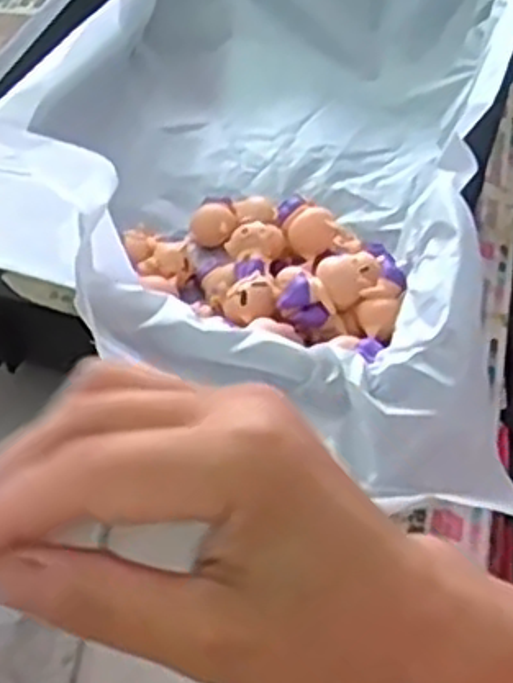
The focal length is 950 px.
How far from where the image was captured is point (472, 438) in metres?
0.43

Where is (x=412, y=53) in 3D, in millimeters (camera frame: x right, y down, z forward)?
(111, -205, 661)

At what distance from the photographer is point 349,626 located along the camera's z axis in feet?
0.81

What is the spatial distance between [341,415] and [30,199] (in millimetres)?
172

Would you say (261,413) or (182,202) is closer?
(261,413)

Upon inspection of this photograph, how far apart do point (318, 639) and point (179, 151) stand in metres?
0.44

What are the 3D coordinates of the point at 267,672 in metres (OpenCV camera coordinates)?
(0.003, 0.081, 0.243)

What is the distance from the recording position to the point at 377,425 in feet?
1.34

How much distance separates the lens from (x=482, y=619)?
26.8cm

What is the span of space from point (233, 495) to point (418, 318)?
8.91 inches

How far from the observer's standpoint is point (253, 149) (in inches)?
24.82

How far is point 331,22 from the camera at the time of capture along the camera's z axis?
2.253 feet

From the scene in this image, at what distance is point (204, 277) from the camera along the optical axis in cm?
55.9

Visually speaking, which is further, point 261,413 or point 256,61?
point 256,61

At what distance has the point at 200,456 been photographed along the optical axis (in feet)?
0.76

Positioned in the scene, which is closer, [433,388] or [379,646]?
[379,646]

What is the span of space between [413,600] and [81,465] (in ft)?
0.31

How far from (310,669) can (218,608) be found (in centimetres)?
3.0

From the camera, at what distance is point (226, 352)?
43.0 centimetres

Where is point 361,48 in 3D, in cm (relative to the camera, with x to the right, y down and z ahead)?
(7.7, -21.4, 67.8)

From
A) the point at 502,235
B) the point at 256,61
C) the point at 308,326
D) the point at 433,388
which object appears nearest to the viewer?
the point at 433,388

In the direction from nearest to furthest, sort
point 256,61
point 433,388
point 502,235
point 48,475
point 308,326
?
point 48,475
point 433,388
point 308,326
point 502,235
point 256,61

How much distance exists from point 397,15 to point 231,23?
128 mm
